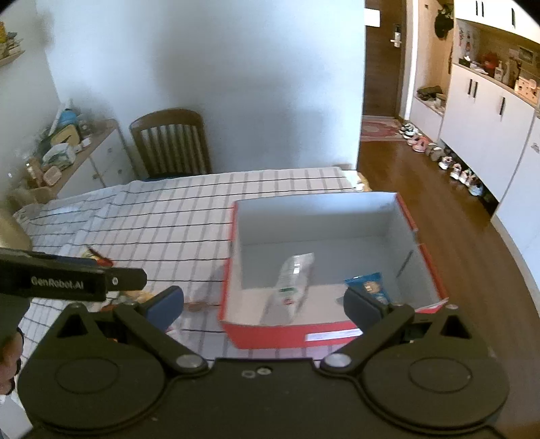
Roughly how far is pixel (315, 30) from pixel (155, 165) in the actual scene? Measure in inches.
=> 42.7 inches.
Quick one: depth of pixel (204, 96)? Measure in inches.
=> 41.9 inches.
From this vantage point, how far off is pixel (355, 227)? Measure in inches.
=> 17.4 inches.
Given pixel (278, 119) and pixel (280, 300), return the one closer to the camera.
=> Pixel (280, 300).
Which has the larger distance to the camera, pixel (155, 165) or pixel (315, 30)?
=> Pixel (155, 165).
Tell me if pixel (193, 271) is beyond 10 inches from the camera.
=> Yes.
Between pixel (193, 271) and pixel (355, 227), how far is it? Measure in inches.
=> 12.2 inches.
